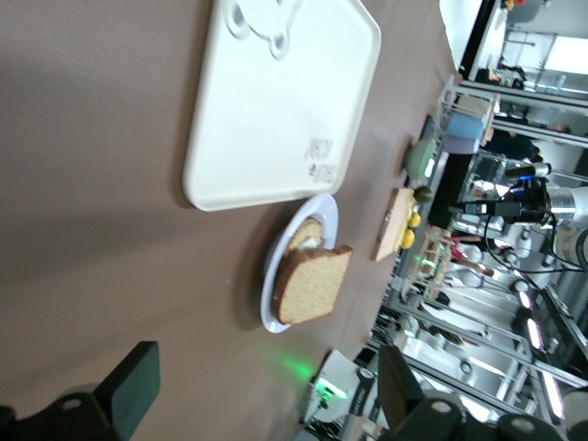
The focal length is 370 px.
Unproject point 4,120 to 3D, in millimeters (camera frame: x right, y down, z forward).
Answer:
(-152, -53, 193)

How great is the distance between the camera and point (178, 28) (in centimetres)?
26.8

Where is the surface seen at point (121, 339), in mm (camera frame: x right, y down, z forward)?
(-149, 104, 319)

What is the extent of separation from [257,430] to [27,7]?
2.475ft

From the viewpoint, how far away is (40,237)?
22.9cm

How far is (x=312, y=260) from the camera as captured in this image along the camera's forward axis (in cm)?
49.8

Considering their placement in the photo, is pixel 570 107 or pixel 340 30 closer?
pixel 340 30

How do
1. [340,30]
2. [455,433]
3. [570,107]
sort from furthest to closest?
1. [570,107]
2. [340,30]
3. [455,433]

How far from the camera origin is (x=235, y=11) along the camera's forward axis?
30.8cm

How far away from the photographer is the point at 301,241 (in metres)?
0.531

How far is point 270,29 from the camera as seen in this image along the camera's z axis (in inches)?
14.00

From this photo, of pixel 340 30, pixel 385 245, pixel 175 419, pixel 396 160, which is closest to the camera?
pixel 175 419

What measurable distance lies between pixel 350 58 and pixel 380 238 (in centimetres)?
68.4

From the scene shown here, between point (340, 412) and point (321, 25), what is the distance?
3.135 feet

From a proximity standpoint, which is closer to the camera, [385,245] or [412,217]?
[385,245]

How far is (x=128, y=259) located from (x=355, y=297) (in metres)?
0.916

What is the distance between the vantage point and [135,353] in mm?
138

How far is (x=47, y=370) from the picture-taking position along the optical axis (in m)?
0.264

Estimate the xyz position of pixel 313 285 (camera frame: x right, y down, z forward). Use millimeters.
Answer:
(27, 91, 523)

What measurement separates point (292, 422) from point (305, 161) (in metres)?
0.735

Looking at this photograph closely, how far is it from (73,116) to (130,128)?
0.139 feet

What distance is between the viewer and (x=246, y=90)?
13.95 inches
